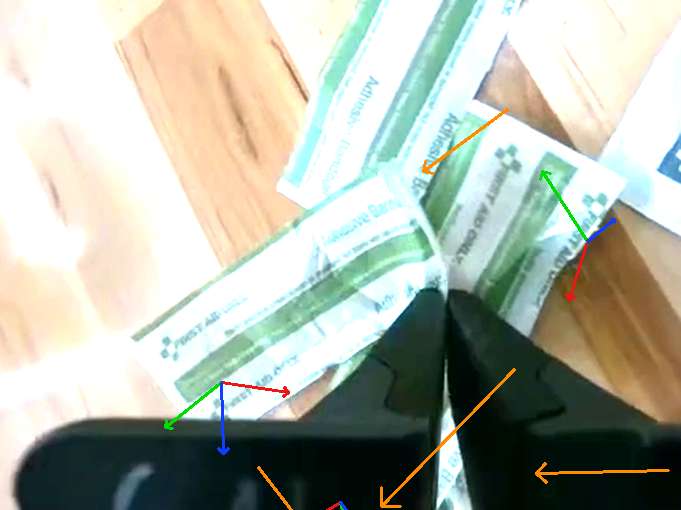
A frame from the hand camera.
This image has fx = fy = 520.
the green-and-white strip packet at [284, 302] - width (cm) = 3.3
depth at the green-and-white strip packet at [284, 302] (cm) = 12.3
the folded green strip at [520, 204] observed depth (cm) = 10.3
